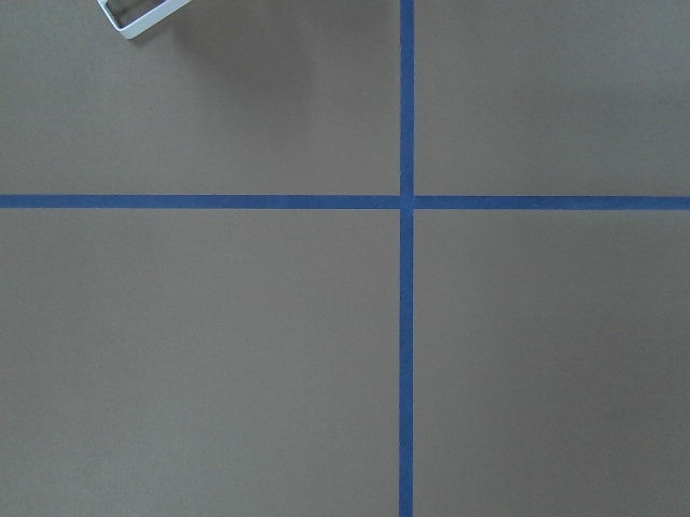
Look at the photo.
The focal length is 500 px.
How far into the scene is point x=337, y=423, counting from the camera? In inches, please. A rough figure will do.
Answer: approx. 14 in
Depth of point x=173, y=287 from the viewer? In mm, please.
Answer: approx. 367 mm
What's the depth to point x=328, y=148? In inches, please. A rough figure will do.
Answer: approx. 14 in
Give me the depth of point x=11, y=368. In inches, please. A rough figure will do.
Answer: approx. 15 in
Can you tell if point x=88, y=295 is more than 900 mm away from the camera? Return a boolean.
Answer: false
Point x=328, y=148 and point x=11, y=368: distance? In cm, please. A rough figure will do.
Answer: approx. 28 cm
